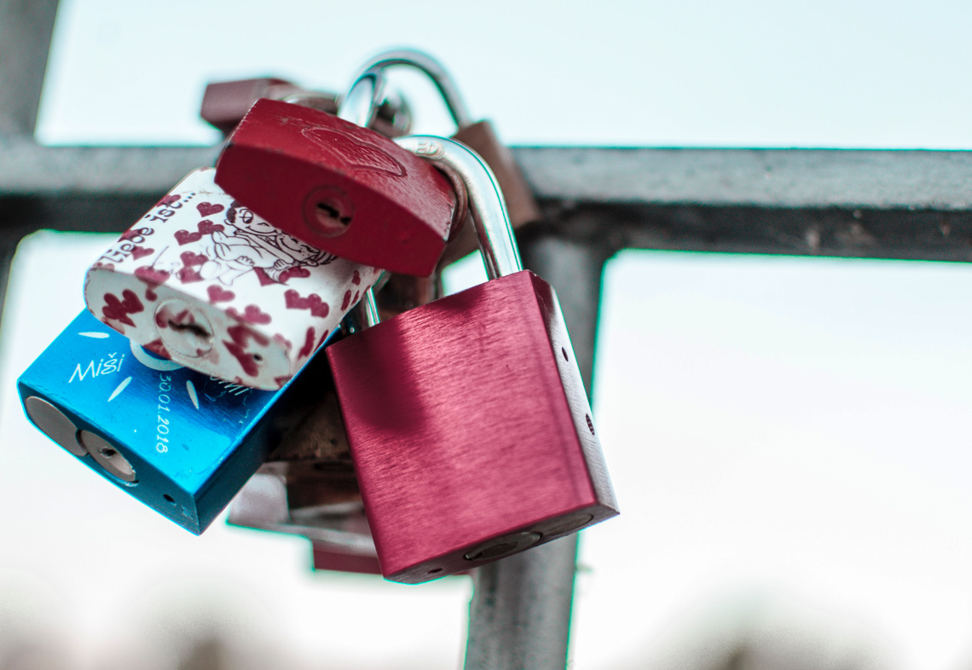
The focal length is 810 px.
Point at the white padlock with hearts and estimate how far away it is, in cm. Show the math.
Location: (222, 288)
Opposite edges: (96, 262), (344, 314)
Apparent size = sqrt((344 - 96)^2 + (314 - 262)^2) = 253 px
Actual size ≈ 3.9 cm
Depth = focal length * actual size / apparent size = 810 * 3.9 / 253 = 12.5 cm
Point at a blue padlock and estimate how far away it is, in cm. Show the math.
Location: (158, 418)
Opposite edges: (18, 380), (274, 447)
Apparent size = sqrt((274 - 18)^2 + (447 - 380)^2) = 265 px
Actual size ≈ 4.5 cm
Depth = focal length * actual size / apparent size = 810 * 4.5 / 265 = 13.8 cm
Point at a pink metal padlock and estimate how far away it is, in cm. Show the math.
Location: (470, 413)
Opposite edges: (465, 568), (470, 153)
Apparent size = sqrt((470 - 465)^2 + (568 - 153)^2) = 415 px
Actual size ≈ 6.5 cm
Depth = focal length * actual size / apparent size = 810 * 6.5 / 415 = 12.7 cm
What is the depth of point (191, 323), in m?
0.124
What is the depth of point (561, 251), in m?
0.166
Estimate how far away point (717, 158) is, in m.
0.156
